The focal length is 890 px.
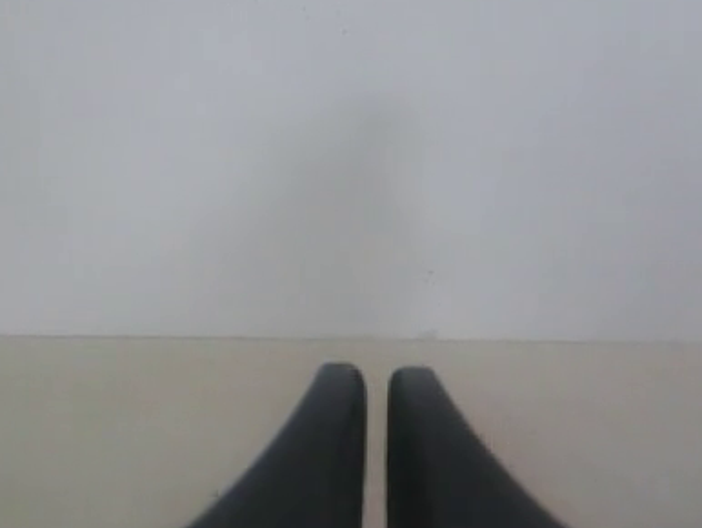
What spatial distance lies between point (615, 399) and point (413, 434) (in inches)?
28.04

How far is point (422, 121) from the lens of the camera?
69.8 centimetres

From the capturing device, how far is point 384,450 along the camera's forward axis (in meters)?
0.105

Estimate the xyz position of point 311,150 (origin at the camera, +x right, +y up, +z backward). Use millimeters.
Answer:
(-30, 87, -684)

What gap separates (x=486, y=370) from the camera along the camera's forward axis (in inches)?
30.50

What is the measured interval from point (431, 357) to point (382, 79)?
0.250m

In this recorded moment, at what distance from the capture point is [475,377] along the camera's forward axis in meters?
0.760

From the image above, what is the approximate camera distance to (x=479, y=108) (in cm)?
70.7

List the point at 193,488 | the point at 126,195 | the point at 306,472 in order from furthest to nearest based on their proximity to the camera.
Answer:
the point at 126,195 → the point at 193,488 → the point at 306,472

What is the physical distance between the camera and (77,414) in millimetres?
617

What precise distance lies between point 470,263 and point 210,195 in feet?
0.780

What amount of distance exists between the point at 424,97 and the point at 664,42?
0.698 ft

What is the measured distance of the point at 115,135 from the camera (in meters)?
0.639

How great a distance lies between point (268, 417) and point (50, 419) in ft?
0.476

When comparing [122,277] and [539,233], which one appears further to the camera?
[539,233]

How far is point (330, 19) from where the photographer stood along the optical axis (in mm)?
640

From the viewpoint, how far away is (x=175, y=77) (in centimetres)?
63.1

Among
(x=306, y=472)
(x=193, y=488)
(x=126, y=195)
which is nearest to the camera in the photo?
(x=306, y=472)

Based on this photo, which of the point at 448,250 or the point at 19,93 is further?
the point at 448,250

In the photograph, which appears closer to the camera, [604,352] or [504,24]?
[504,24]

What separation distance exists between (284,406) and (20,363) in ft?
0.631

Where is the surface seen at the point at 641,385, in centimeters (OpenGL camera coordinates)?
(26.0, -10.8, -79.9)

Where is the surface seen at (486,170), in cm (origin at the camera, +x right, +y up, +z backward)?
(11.3, 7.8, -73.7)
